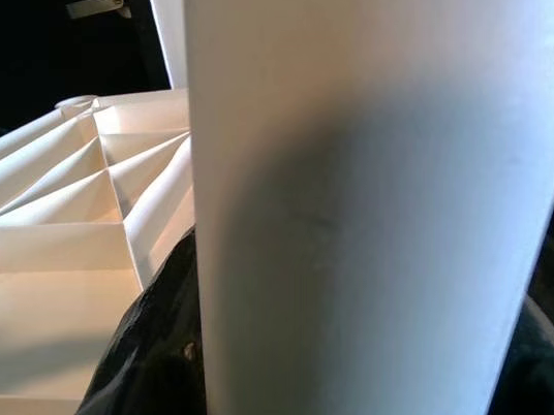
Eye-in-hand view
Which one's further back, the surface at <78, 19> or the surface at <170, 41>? the surface at <78, 19>
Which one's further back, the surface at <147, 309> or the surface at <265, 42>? the surface at <147, 309>
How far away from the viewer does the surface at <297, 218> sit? 5.1 cm
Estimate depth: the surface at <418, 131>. 4.6 cm
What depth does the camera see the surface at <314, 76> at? 4.5 cm
